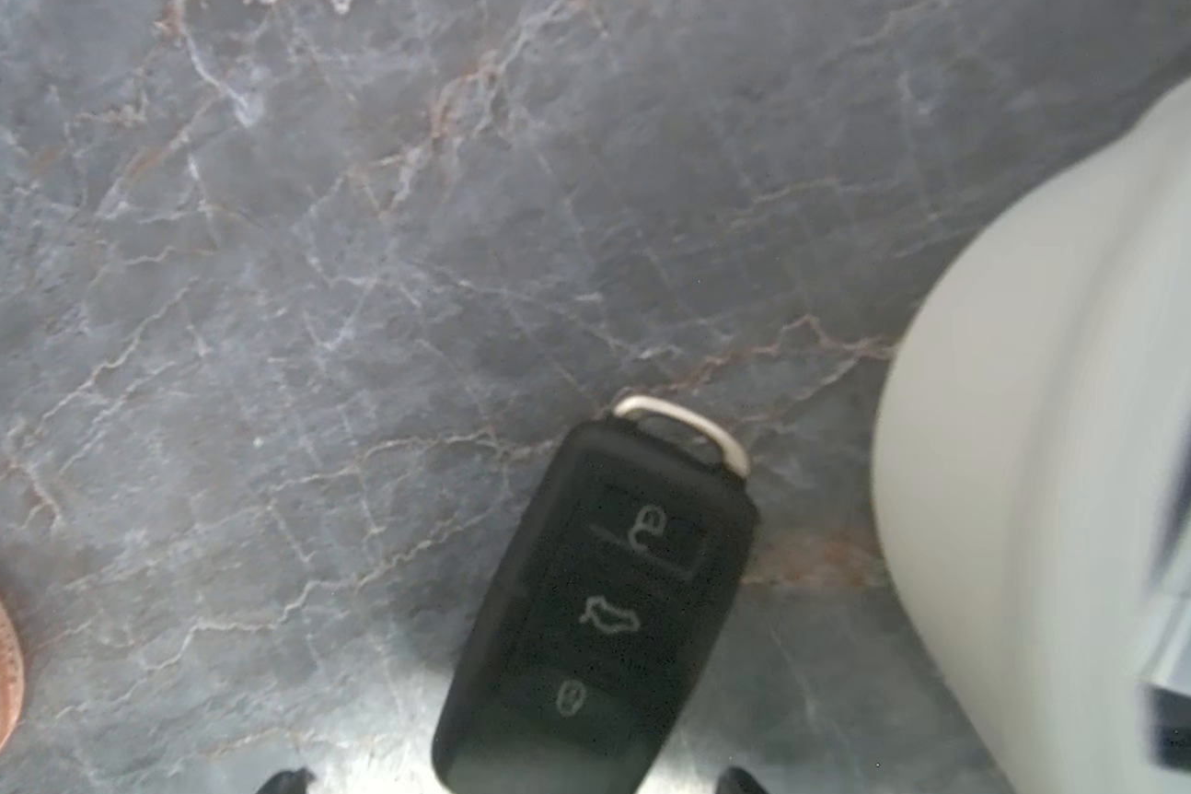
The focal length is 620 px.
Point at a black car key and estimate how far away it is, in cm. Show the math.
Location: (613, 587)
Edge pixels: (498, 571), (700, 669)
Span in pixels = √((700 − 498)² + (669 − 571)²) = 225 px
True span ≈ 3.3 cm
Distance = focal length × true span / span in pixels = 620 × 3.3 / 225 = 9.1 cm
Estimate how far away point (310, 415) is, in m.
0.12
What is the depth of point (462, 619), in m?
0.12
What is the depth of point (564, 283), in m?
0.10
